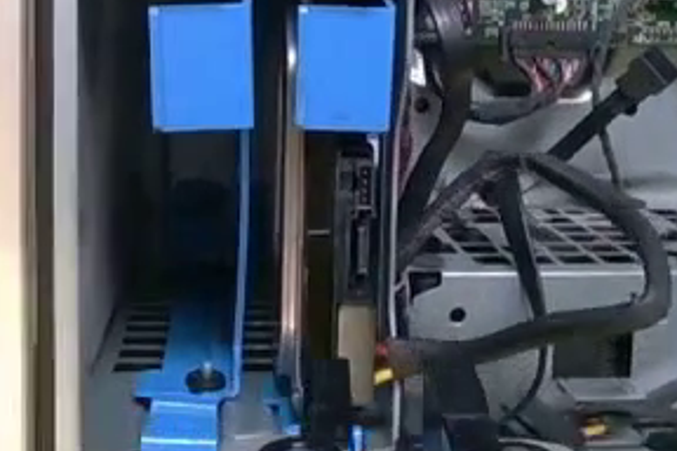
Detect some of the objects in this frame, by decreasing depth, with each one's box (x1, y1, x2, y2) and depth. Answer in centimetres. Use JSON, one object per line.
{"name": "black power cable", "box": [588, 5, 628, 190], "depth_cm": 33.6}
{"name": "black power cable", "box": [470, 82, 567, 127], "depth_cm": 32.9}
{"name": "black power cable", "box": [494, 174, 550, 428], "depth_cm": 26.8}

